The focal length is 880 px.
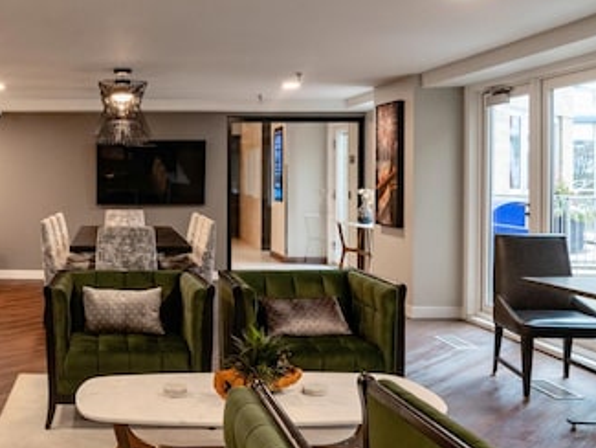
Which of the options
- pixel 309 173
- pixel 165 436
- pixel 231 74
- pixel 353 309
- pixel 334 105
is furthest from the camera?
pixel 309 173

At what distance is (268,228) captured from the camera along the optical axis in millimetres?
15794

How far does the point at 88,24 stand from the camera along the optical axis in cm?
541

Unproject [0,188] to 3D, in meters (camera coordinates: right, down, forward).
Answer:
(-3.82, -0.46, 11.21)

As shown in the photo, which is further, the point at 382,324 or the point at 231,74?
the point at 231,74

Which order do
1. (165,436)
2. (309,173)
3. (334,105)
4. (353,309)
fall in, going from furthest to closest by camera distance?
(309,173) → (334,105) → (353,309) → (165,436)

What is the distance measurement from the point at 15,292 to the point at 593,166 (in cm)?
632

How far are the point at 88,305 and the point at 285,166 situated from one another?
9530 millimetres

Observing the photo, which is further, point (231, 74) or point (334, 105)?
point (334, 105)

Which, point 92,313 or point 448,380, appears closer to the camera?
point 92,313

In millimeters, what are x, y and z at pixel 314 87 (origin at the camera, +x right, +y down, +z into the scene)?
(161, -1362, 8876)

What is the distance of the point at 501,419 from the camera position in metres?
4.71

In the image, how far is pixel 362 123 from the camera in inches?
440

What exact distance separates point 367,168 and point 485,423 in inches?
265

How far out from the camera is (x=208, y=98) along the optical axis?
32.6 ft

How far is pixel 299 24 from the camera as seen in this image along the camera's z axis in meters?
5.49

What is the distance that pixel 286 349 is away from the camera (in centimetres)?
348

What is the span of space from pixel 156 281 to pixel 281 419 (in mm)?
3122

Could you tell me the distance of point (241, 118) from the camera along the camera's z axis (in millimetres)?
11325

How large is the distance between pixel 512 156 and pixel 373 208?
2806 millimetres

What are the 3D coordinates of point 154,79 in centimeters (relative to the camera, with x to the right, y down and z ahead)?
(-133, -133, 818)

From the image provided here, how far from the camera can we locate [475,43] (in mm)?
6275

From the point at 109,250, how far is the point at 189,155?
506cm
